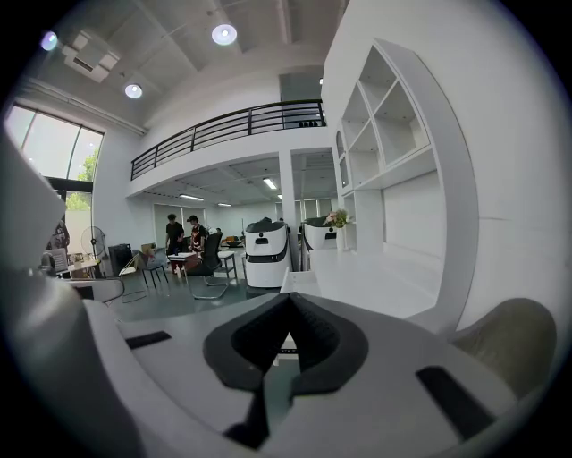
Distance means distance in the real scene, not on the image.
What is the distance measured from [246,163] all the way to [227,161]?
2.244 ft

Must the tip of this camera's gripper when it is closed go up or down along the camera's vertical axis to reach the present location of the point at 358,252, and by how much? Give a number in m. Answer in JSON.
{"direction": "down", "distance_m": 0.125}

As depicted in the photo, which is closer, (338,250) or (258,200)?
(338,250)

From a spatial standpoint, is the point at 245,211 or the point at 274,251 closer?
the point at 274,251

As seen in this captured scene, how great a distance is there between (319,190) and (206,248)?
12.333ft

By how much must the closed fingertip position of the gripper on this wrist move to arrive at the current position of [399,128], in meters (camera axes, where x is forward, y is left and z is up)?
(0.394, -0.592, 0.595)

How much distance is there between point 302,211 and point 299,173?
4.474 ft

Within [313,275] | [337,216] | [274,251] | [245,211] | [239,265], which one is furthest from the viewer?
[245,211]

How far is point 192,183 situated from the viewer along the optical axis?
11.919 feet

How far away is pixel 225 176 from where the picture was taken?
3.56m

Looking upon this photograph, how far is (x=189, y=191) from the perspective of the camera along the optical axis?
401.4cm

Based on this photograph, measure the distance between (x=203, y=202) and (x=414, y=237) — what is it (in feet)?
19.52

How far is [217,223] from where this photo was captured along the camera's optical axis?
4850mm

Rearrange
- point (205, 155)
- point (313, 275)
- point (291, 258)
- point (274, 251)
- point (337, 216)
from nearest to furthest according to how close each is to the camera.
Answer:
1. point (313, 275)
2. point (337, 216)
3. point (274, 251)
4. point (291, 258)
5. point (205, 155)

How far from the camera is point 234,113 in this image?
246.0 cm

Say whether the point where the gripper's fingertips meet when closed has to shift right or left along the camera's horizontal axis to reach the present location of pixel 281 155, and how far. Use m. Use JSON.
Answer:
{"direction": "left", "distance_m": 0.167}

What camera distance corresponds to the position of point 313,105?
238.0cm

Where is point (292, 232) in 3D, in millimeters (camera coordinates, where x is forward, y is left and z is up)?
(2371, -39, -44)

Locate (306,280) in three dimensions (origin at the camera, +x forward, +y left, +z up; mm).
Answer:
(878, -105, -343)

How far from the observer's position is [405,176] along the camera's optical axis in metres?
0.58

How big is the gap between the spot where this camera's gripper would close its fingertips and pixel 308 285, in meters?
0.81

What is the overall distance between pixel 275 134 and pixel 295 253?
2.27 metres

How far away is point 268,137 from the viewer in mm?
2299

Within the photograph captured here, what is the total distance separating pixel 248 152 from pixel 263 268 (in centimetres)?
217.3

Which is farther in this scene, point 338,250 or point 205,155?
point 205,155

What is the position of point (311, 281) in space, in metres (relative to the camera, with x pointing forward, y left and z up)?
(0.877, -0.142, -0.350)

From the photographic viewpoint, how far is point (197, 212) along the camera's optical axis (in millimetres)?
4924
